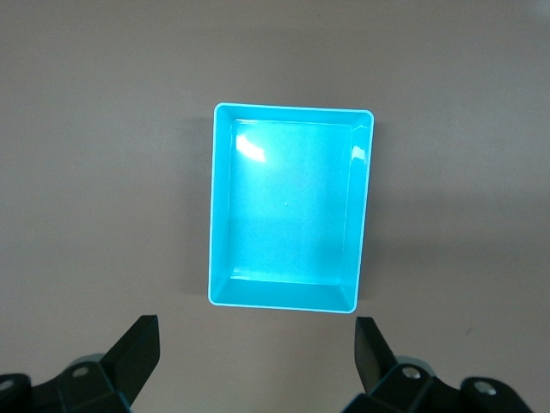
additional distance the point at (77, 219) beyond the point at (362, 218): 106 mm
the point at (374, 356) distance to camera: 118 mm
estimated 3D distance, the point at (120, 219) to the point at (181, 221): 116 mm
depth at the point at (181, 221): 624 mm
